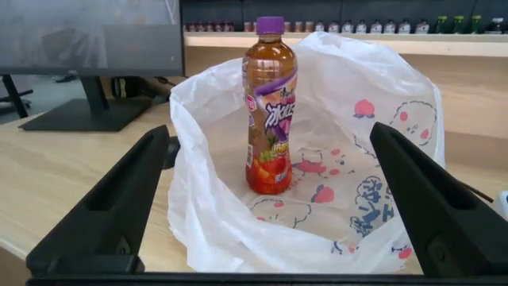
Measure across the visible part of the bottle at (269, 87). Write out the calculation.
Physical size ~ 21.8 cm
Opposite edges: (269, 17), (269, 194)
Apparent size = 194 - 17 = 177 px
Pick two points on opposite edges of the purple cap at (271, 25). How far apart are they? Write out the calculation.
Physical size ~ 2.8 cm
Opposite edges: (257, 25), (283, 25)
Apparent size = 283 - 257 = 26 px
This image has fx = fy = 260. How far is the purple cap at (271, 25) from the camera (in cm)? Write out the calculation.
Depth = focal length * physical size / apparent size = 260 * 2.8 / 26 = 28.0 cm
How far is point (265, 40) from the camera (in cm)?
28.8
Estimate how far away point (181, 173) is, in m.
0.321
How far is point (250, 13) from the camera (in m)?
2.026
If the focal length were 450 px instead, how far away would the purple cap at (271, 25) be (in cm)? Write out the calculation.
Depth = focal length * physical size / apparent size = 450 * 2.8 / 26 = 48.5 cm
